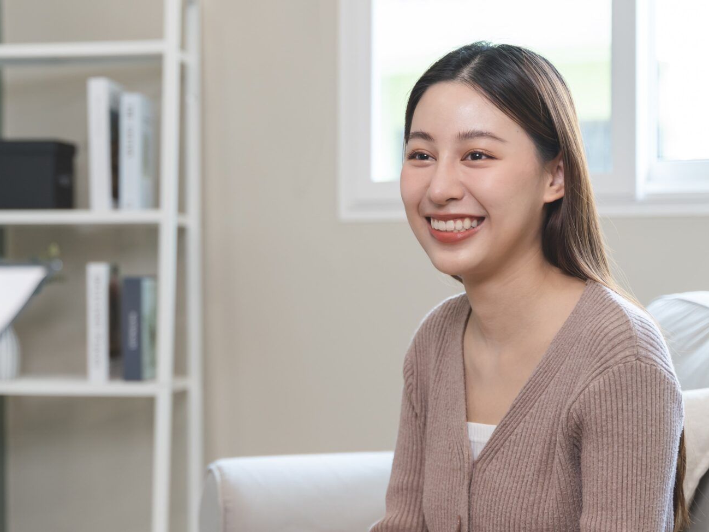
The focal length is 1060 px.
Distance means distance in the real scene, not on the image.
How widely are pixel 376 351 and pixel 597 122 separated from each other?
73cm

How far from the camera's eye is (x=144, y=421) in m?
2.76

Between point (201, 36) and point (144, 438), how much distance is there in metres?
1.05

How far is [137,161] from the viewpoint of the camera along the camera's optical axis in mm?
2400

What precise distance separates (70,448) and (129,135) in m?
0.93

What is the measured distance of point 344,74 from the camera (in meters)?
2.56

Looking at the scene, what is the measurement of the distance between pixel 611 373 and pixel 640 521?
162 mm

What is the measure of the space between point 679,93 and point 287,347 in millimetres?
1074

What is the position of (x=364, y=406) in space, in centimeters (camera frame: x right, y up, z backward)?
(2, -34, -259)

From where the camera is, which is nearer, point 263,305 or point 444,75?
point 444,75

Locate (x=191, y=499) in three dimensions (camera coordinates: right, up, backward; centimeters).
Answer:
(-40, -57, -256)

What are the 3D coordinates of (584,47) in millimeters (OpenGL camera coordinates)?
(515, 493, -2468)

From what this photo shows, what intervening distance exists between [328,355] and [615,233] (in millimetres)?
729

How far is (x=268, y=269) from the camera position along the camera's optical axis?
8.67 feet

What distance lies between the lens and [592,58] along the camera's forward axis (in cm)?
247

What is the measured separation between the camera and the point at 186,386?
8.31 feet

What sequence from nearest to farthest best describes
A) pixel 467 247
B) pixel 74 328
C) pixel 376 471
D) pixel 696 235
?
pixel 467 247, pixel 376 471, pixel 696 235, pixel 74 328

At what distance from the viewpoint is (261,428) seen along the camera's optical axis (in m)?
2.68

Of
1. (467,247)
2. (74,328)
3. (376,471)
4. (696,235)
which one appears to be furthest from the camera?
(74,328)

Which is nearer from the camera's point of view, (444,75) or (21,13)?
(444,75)

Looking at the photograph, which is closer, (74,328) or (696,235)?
(696,235)

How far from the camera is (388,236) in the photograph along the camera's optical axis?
255 centimetres

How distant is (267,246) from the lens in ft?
8.66
